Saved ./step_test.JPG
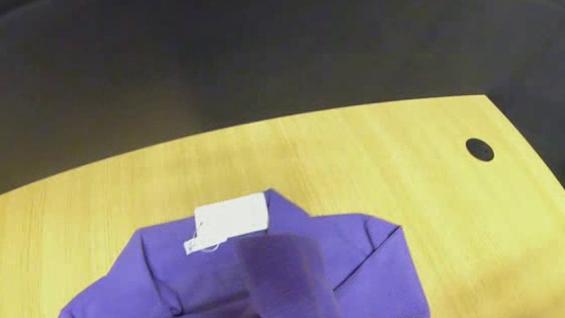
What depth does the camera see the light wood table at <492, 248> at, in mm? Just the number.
361
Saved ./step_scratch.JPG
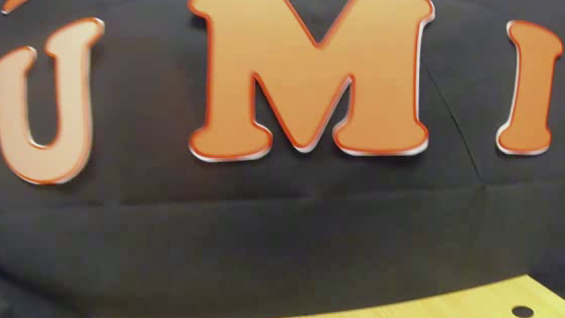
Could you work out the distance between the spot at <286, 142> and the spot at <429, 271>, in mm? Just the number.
451
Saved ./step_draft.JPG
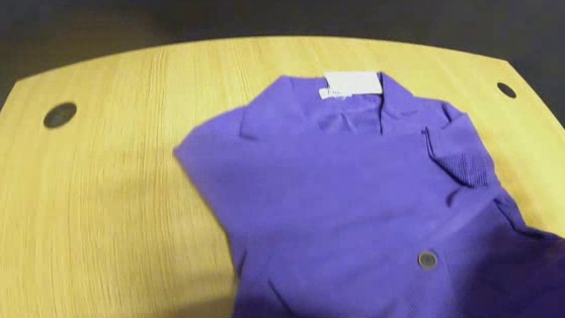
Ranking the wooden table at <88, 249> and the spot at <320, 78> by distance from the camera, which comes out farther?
spot at <320, 78>
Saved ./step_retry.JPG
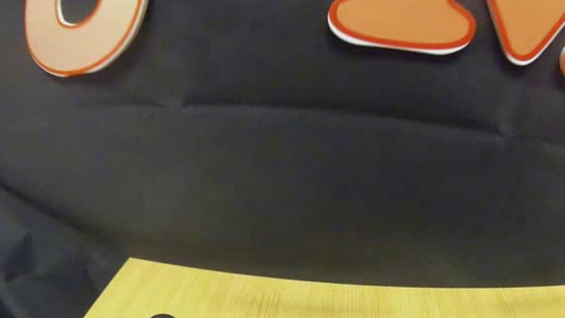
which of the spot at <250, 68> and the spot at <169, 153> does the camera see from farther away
spot at <169, 153>
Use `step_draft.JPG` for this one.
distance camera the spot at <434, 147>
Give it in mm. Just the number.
422
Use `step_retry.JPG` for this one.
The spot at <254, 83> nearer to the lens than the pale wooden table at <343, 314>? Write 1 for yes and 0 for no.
1
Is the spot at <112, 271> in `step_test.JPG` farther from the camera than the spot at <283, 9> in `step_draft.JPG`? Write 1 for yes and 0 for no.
0
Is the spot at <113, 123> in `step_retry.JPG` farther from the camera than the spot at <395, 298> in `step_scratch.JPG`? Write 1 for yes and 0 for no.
0
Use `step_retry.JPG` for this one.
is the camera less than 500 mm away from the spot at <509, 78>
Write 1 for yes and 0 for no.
1
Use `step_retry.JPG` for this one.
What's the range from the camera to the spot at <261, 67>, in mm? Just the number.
329
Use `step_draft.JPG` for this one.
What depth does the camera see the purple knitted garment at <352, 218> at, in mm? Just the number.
345
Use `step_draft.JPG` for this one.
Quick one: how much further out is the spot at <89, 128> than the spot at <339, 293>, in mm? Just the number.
117
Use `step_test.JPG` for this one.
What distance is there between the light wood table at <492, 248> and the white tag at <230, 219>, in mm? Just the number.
361
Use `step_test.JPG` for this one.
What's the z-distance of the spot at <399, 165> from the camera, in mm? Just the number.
468
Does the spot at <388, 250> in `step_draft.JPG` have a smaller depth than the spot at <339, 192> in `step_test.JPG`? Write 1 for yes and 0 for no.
1
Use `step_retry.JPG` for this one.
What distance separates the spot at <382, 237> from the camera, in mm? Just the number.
408
